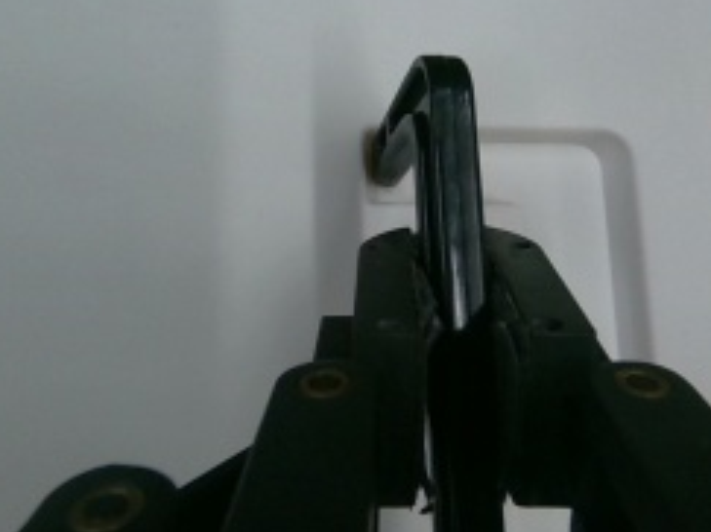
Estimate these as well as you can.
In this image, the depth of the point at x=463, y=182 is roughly 9.3 centimetres.
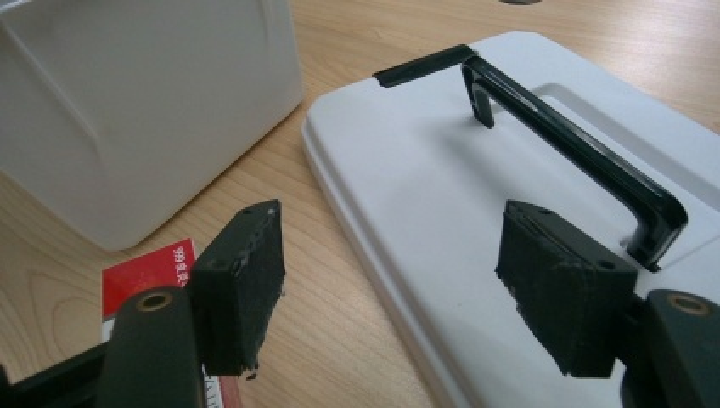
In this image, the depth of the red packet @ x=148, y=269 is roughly 15.8 centimetres.
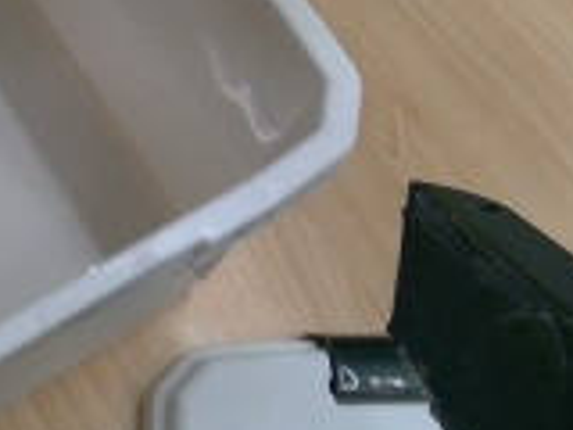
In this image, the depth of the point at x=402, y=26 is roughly 35.8 centimetres.
